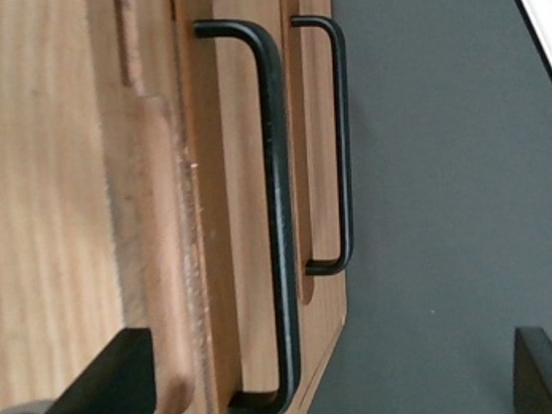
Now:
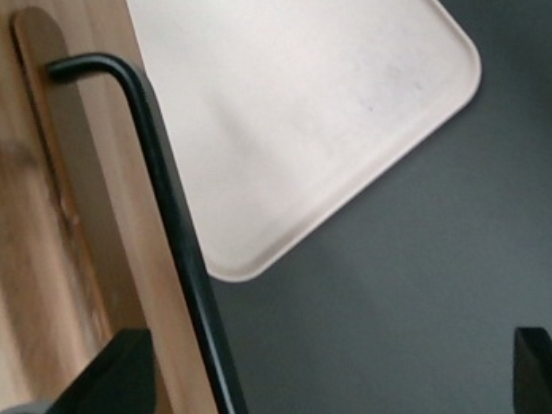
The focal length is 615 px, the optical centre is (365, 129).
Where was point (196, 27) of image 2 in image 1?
out of view
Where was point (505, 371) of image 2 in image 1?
out of view
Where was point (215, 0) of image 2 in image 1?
out of view
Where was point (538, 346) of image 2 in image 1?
on the gripper
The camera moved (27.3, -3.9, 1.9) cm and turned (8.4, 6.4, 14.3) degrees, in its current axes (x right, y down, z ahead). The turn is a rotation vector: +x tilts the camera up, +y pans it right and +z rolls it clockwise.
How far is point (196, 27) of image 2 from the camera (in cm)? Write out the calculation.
Match in image 1: out of view, so can't triangulate
Estimated depth: about 48.0 cm
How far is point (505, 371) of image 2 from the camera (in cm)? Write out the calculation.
Match in image 1: out of view, so can't triangulate
Estimated depth: about 48.7 cm
